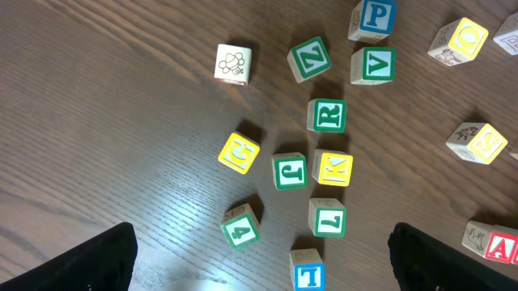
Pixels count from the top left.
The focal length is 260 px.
Prompt: Do you know how far the fingertips are from the yellow cube at pixel [239, 150], in centimetres? Roughly is fine.
Response: about 15 cm

Prompt: Along the direction of approach, how far does the pale picture cube at pixel [475, 141] lie ahead of the tips, in centimetres? Roughly is fine.
Response: about 16 cm

Prompt: Align with the pale picture cube at pixel [475, 141]: left or right?
Response: right

